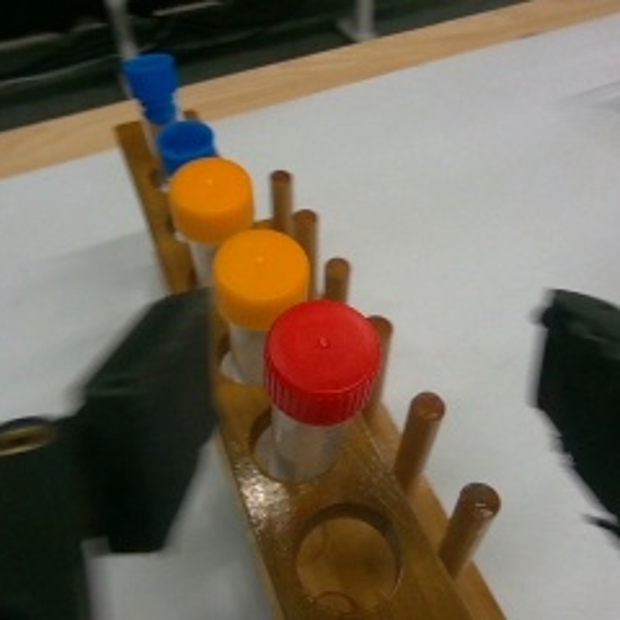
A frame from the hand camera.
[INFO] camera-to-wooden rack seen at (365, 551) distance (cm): 12.6
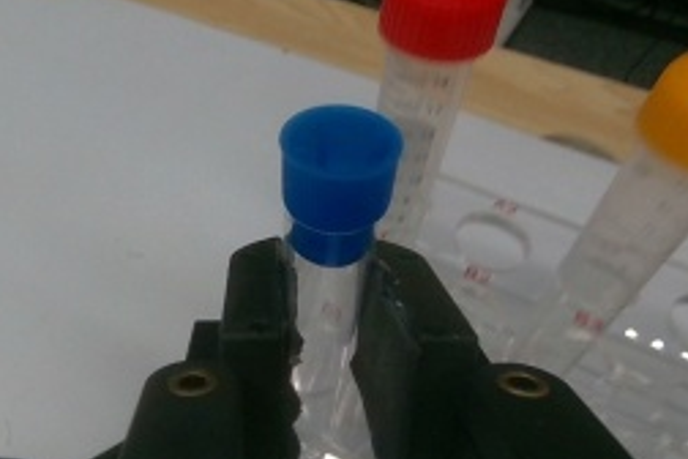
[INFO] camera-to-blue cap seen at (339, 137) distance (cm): 6.7
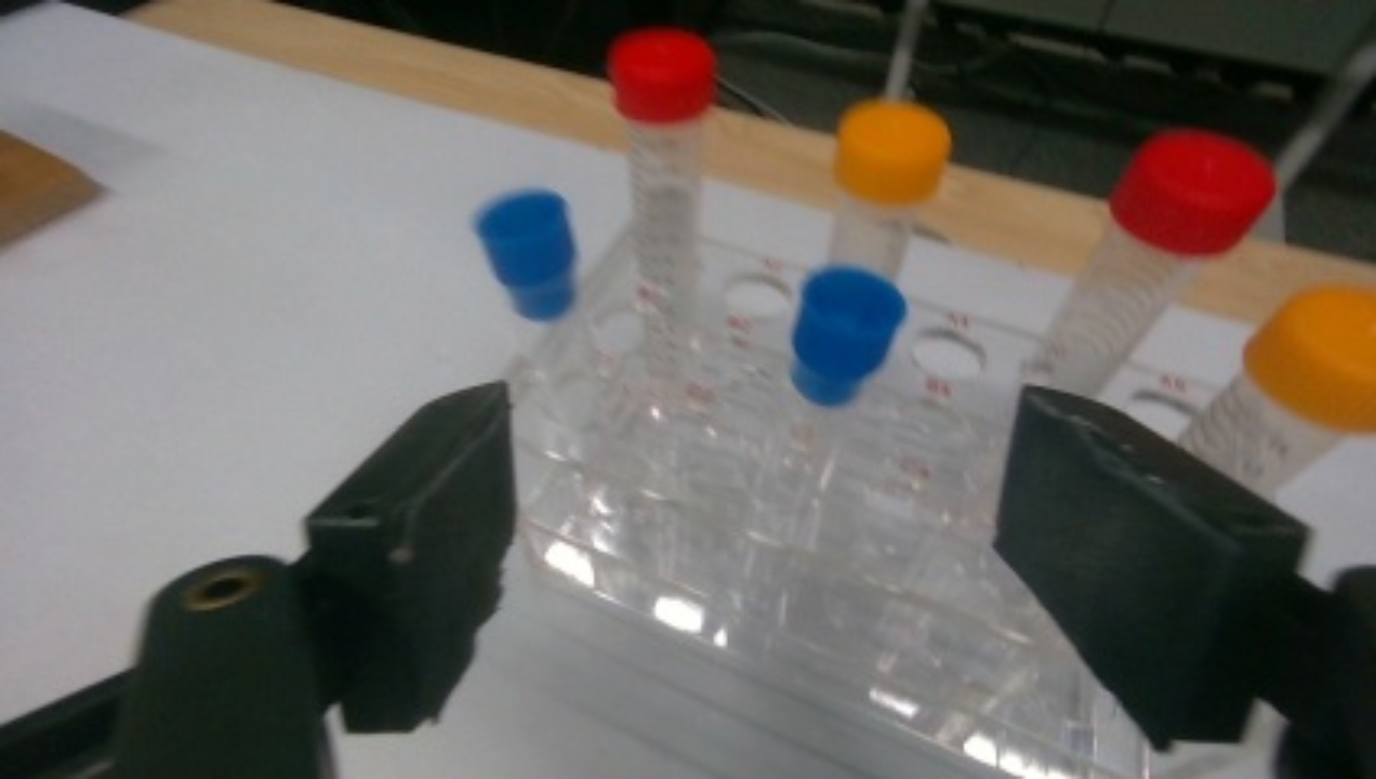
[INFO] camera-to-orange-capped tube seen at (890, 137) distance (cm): 13.1
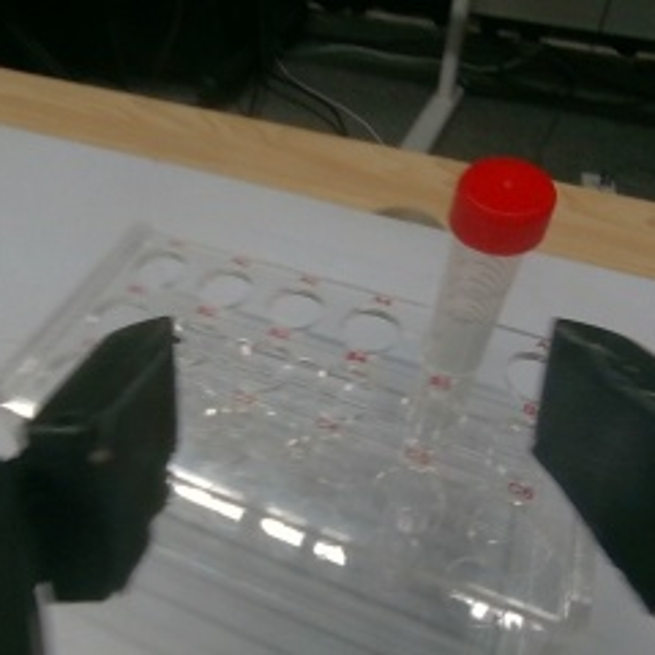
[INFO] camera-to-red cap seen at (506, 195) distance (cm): 12.3
